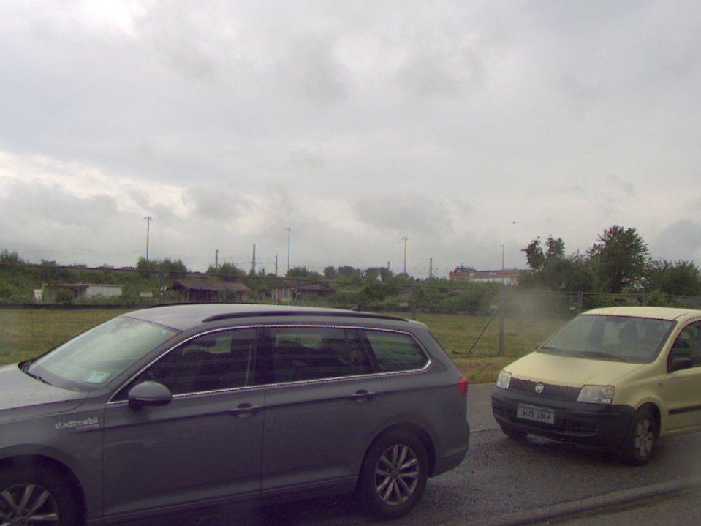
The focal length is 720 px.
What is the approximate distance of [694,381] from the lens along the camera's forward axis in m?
8.56

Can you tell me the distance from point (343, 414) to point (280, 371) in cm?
66

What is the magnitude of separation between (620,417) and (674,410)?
3.13ft

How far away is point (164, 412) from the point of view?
422cm

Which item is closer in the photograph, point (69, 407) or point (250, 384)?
point (69, 407)

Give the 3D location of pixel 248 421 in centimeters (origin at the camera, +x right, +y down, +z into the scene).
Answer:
(-67, 100, 463)

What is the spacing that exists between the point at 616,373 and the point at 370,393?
348 cm

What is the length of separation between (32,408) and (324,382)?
2034 mm

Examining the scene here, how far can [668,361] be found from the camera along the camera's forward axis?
8042 mm

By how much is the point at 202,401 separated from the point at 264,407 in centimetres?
45

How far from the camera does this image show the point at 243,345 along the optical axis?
481 cm

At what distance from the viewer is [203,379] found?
4497mm

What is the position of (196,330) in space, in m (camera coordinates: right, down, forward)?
(-1.01, 0.42, 4.65)

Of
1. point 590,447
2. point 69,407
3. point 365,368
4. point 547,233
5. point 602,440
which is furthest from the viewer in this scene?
point 547,233

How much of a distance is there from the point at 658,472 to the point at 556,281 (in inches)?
3023

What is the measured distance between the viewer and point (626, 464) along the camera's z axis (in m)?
7.61

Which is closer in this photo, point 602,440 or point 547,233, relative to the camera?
point 602,440

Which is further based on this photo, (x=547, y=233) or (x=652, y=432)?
(x=547, y=233)

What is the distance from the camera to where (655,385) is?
8002mm

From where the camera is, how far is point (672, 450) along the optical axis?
27.7ft

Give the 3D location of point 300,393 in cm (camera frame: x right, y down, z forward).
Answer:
(-34, 85, 489)

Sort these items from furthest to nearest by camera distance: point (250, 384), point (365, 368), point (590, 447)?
point (590, 447), point (365, 368), point (250, 384)

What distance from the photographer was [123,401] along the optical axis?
13.5 feet
